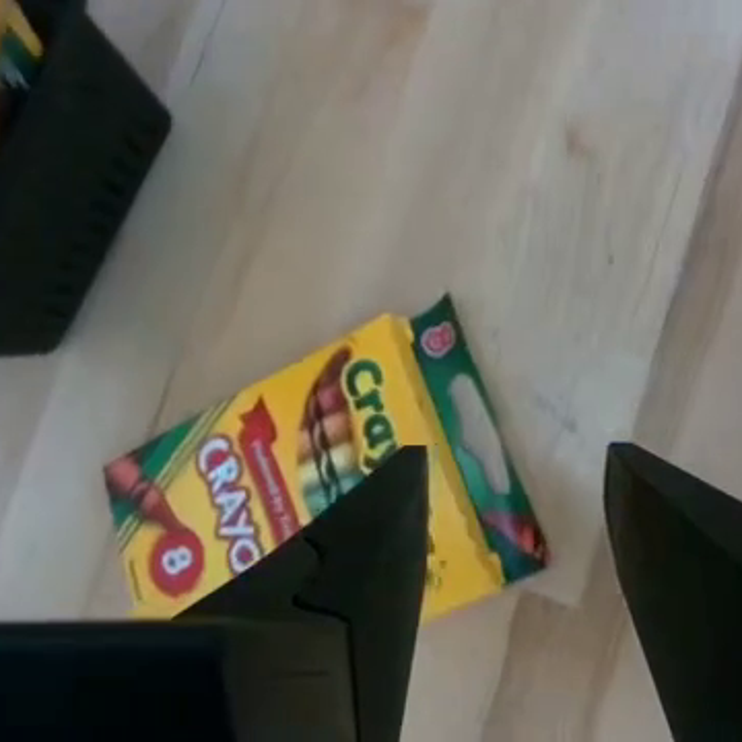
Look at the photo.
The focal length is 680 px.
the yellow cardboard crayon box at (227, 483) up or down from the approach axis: down
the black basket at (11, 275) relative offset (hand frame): left: 13.7 centimeters, up: 1.6 centimeters, forward: 8.7 centimeters
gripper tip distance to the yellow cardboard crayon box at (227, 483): 9.8 centimeters
